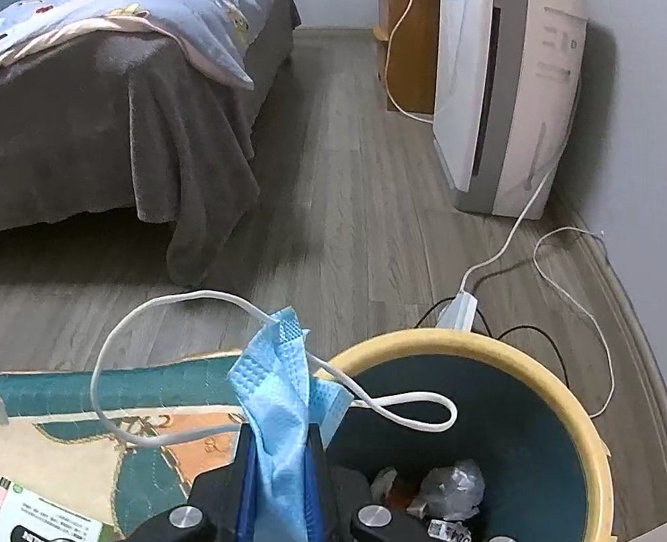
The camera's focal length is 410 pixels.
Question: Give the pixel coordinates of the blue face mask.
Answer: <282, 411>

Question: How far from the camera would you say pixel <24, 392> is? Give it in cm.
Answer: 29.6 cm

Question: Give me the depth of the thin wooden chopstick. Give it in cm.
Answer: I can't find the thin wooden chopstick in this picture.

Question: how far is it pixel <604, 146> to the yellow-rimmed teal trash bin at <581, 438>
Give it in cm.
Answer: 71.3 cm

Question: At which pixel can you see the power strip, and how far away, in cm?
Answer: <460, 310>, 61.9 cm

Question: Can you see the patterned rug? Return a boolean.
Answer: True

